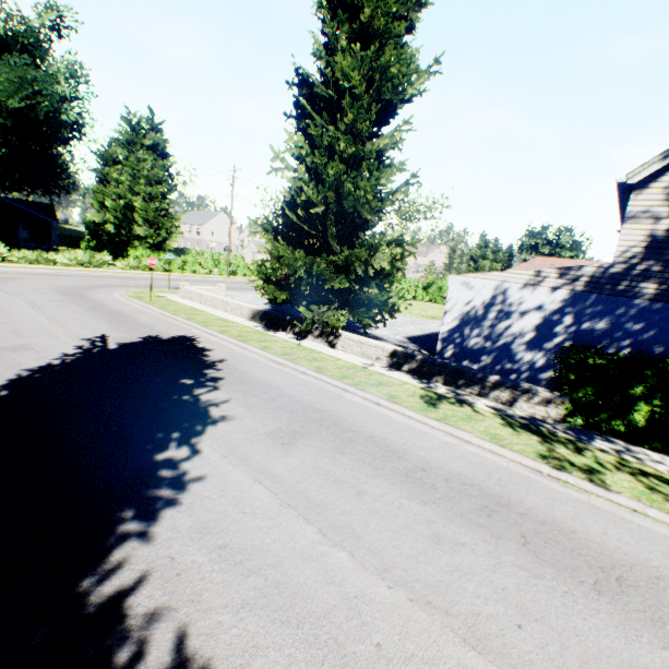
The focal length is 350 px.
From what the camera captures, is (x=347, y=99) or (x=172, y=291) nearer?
(x=347, y=99)

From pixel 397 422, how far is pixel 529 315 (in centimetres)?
754

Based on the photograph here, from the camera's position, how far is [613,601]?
4075 millimetres

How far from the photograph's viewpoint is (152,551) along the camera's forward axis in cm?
396

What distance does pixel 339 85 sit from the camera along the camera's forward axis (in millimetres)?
12508

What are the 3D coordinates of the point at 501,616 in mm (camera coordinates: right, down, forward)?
(1798, 3031, 3720)

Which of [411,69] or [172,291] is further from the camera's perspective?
[172,291]

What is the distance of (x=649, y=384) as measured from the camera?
812 centimetres

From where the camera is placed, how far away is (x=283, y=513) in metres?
4.80

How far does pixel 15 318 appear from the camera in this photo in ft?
41.5

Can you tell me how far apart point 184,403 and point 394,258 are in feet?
29.6

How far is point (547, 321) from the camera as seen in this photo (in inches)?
479

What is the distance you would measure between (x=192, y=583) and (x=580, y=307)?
12.9 metres

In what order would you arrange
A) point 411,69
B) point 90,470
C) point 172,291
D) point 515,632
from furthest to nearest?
point 172,291 > point 411,69 > point 90,470 > point 515,632

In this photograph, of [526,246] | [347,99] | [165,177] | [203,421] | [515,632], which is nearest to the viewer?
[515,632]

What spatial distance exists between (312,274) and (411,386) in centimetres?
569

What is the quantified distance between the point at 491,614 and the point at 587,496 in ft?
12.3

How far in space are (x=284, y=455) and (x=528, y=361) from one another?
10.3 metres

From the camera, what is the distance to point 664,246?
400 inches

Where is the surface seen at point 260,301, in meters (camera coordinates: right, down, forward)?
(-5.23, -2.30, 24.69)

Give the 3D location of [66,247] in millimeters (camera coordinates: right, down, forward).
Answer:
(-44332, -14390, 57937)

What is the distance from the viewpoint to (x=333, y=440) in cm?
695

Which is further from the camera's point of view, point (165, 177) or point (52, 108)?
point (165, 177)
